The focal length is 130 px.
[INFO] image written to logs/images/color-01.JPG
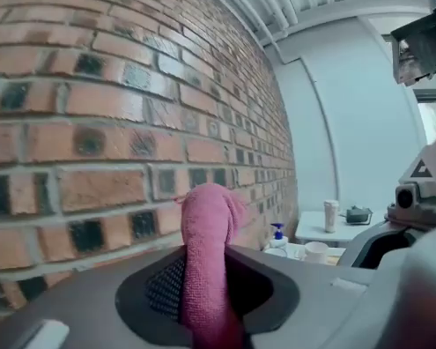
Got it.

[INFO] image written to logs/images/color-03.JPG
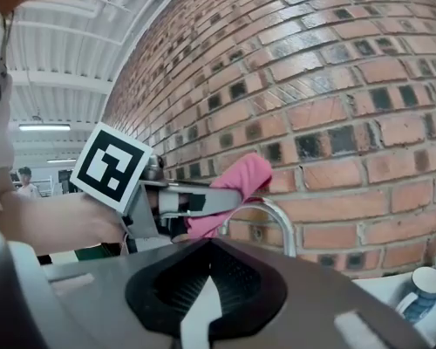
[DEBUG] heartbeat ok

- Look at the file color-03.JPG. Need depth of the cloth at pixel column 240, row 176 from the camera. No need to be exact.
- roughly 18 cm
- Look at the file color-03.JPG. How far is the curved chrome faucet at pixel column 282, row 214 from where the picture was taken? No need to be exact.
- roughly 20 cm
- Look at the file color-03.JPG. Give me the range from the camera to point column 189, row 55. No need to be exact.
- roughly 40 cm
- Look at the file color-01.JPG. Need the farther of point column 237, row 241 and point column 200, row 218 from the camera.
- point column 237, row 241
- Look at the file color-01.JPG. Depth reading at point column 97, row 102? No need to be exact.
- roughly 13 cm
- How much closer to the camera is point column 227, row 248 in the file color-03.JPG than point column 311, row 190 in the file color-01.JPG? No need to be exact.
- 112 cm
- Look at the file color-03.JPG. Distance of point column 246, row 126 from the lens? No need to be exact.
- roughly 30 cm
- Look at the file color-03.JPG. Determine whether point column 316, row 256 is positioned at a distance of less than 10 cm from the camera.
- no
